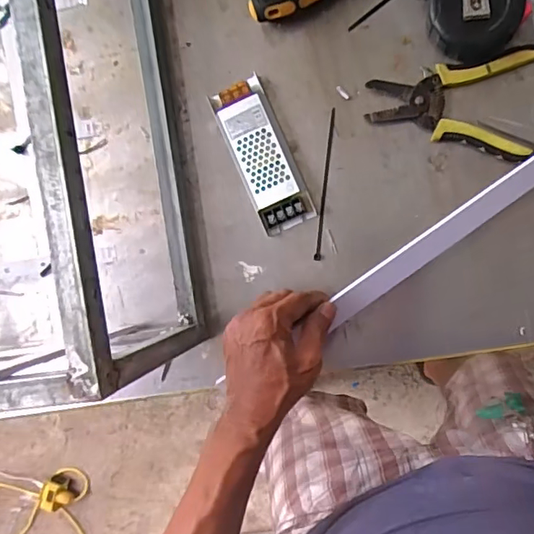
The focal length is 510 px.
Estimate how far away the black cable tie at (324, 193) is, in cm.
49.2
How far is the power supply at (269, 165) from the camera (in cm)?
48.8
